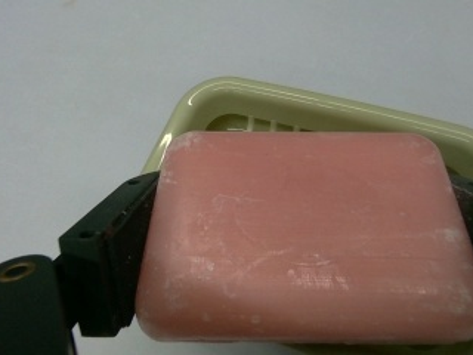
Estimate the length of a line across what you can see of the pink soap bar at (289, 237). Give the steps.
Physical size ≈ 7.2 cm
Edges: (149, 236), (468, 239)
Size in the image = √((468 − 149)² + (239 − 236)²) = 319 px
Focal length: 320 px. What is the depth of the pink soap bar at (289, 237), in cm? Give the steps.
Depth = focal length × physical size ÷ size in the image = 320 × 7.2 ÷ 319 = 7.2 cm
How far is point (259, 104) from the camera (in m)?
0.127
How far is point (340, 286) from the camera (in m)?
0.064
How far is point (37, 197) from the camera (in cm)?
15.1
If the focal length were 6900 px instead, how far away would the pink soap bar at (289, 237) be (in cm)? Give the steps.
Depth = focal length × physical size ÷ size in the image = 6900 × 7.2 ÷ 319 = 155.7 cm
